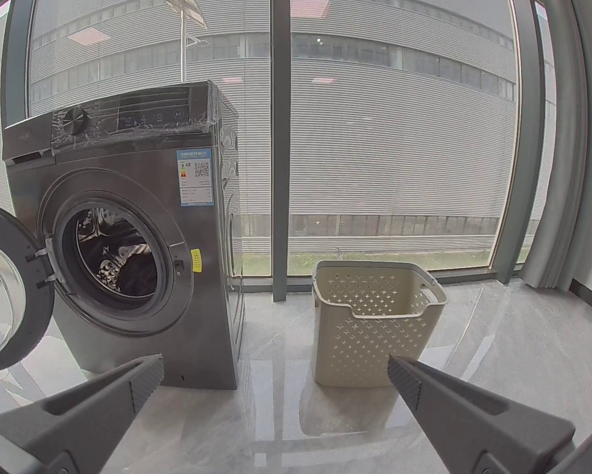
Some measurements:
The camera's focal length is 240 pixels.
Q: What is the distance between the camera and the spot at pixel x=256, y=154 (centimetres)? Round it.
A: approximately 101 cm
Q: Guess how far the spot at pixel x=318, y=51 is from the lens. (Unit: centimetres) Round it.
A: approximately 82 cm
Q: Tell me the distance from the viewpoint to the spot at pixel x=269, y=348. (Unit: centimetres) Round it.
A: approximately 86 cm
